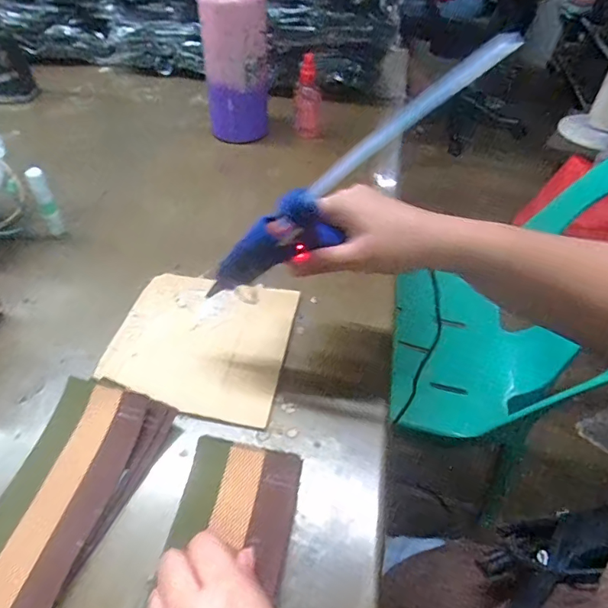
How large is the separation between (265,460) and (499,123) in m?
2.506

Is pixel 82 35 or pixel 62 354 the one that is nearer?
pixel 62 354

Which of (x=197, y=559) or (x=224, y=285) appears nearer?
(x=197, y=559)

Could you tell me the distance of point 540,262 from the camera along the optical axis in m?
0.342

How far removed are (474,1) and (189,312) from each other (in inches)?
84.09

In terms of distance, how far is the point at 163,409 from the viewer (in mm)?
364

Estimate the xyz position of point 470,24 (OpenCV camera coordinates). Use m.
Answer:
(0.739, -1.253, 2.079)

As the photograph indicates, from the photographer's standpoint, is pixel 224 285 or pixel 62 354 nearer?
pixel 224 285

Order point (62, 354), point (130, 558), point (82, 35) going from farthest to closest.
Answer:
point (82, 35)
point (62, 354)
point (130, 558)

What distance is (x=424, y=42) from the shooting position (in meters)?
2.152

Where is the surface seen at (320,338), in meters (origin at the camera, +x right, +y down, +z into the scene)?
(0.015, 0.033, 0.438)

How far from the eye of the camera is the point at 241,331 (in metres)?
0.434

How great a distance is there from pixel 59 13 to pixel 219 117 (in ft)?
1.530

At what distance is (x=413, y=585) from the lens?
420 millimetres

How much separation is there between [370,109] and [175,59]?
38.2cm

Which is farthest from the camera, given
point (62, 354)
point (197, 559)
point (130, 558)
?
point (62, 354)

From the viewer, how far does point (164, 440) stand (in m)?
0.356

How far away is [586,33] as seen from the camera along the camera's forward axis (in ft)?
7.127

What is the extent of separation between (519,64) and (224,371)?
2699 millimetres

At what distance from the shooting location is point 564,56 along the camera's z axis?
2.233 metres

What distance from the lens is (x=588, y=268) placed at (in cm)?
33.5

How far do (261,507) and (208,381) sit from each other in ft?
0.406

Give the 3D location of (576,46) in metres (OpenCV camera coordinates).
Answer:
(1.280, -1.217, 2.220)
